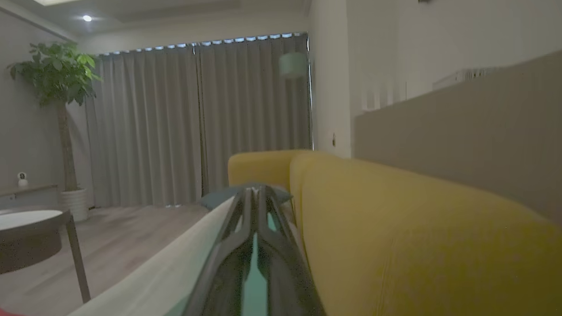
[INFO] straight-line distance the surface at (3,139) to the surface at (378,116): 323 cm.
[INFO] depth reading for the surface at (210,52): 364 cm.
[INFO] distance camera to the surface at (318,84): 299 cm.
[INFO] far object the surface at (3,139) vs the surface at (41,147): The surface at (41,147).
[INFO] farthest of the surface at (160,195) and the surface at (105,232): The surface at (160,195).
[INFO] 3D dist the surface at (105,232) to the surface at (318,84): 259 cm.
